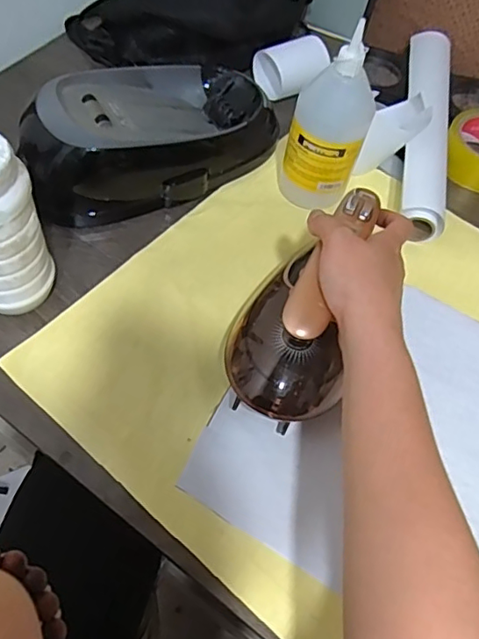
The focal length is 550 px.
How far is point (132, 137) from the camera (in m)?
0.557
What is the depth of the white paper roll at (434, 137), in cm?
67.4
